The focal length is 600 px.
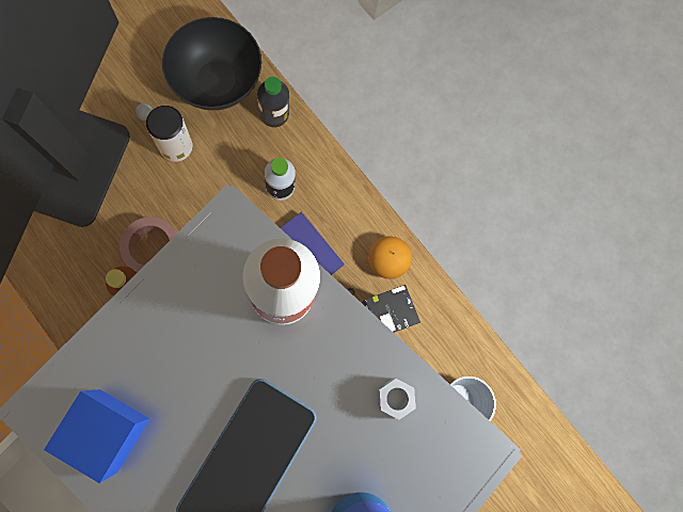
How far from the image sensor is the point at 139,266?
1.071 meters

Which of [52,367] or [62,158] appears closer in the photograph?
[52,367]

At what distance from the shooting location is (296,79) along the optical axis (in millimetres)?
2104

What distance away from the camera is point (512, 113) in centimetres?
215.3

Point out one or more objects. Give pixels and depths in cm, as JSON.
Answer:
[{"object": "monitor", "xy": [0, 145], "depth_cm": 88.3}, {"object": "bottle", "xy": [273, 101], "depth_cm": 110.2}]

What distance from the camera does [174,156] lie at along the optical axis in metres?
1.131

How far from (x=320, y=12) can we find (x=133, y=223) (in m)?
1.393

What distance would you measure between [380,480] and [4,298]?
131.4 centimetres

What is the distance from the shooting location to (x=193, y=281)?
1.865 feet

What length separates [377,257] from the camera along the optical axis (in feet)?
3.602

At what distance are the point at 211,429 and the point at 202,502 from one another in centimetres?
6.3

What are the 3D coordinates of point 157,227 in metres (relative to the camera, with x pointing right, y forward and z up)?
(-0.345, 1.098, 0.053)

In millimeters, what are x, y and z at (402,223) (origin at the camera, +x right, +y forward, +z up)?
(120, 1182, 64)

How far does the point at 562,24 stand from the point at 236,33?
153.1 centimetres

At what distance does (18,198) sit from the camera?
0.983 meters

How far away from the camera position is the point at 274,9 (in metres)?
2.150

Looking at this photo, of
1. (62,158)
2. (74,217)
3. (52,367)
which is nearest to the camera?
(52,367)

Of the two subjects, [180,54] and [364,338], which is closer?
[364,338]
